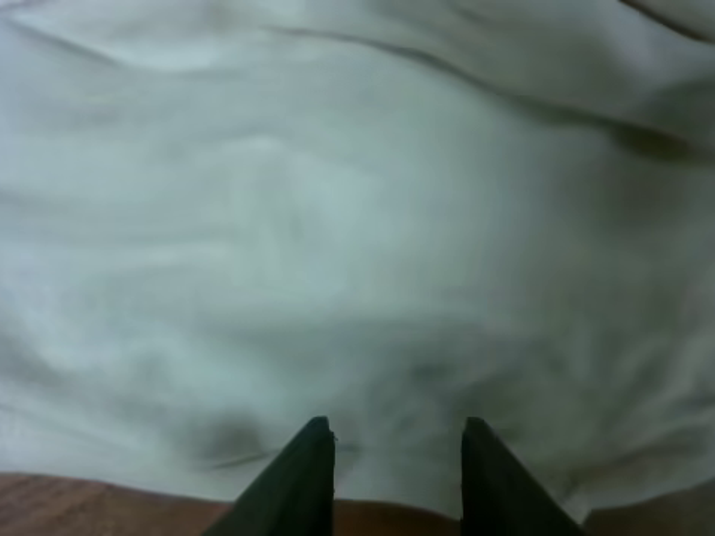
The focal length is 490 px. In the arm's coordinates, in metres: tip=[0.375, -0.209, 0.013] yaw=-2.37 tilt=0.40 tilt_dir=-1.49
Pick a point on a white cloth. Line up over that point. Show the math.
White cloth: pixel (398, 216)
Going straight down, the gripper lands at: (372, 392)
Error right in the picture: about 0.006 m
Error up in the picture: about 0.043 m
Picture right, in the arm's axes = (cos(yaw), sin(yaw)) = (cos(-2.37), sin(-2.37)) = (-0.717, -0.697)
Picture up, in the arm's axes = (-sin(yaw), cos(yaw)) = (0.697, -0.717)
Move = error right * picture right + error up * picture up = 0.006 * (-0.717, -0.697) + 0.043 * (0.697, -0.717) = (0.026, -0.035) m
Goal = tip + move = (0.375, -0.209) + (0.026, -0.035) = (0.401, -0.244) m
Distance to move = sqrt(0.026^2 + (-0.035)^2) = 0.044 m
Lined up before the move (within 0.02 m)? 0.044 >= 0.02, so no
